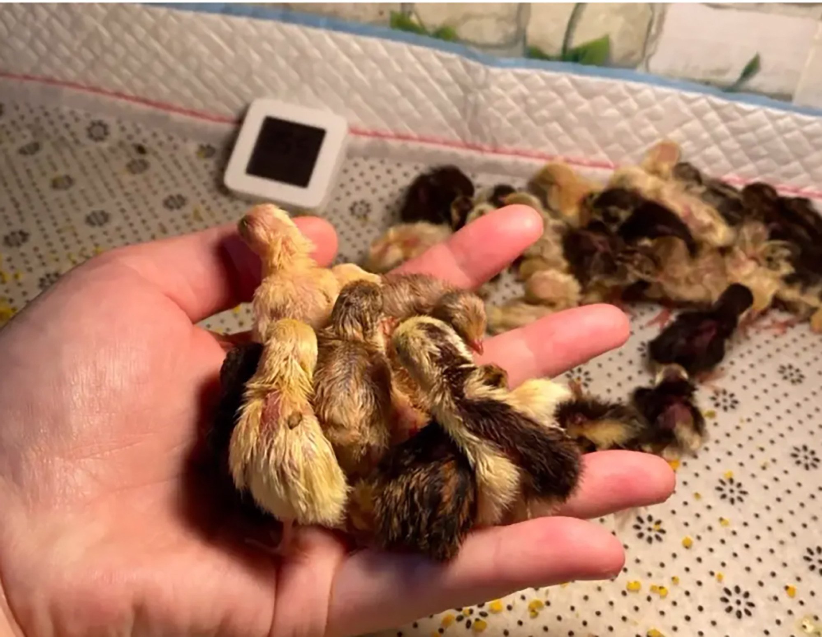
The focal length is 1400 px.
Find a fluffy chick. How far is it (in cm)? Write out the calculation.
Position in the image: (286, 436)
Edges: (274, 322), (286, 549)
Size in the image = sqrt((286 - 274)**2 + (549 - 322)**2) = 227 px
Real size ~ 5.5 cm
Depth = focal length * real size / size in the image = 1400 * 5.5 / 227 = 33.9 cm
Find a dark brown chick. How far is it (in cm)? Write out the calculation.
Position in the image: (487, 423)
Edges: (404, 323), (555, 502)
Size in the image = sqrt((555 - 404)**2 + (502 - 323)**2) = 234 px
Real size ~ 5.7 cm
Depth = focal length * real size / size in the image = 1400 * 5.7 / 234 = 34.1 cm
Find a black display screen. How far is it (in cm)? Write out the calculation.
Position in the image: (286, 151)
Edges: (246, 168), (325, 136)
Size in the image = sqrt((325 - 246)**2 + (168 - 136)**2) = 85 px
Real size ~ 3.3 cm
Depth = focal length * real size / size in the image = 1400 * 3.3 / 85 = 54.4 cm
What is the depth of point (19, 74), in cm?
56.3
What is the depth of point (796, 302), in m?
0.50
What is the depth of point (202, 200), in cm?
53.6
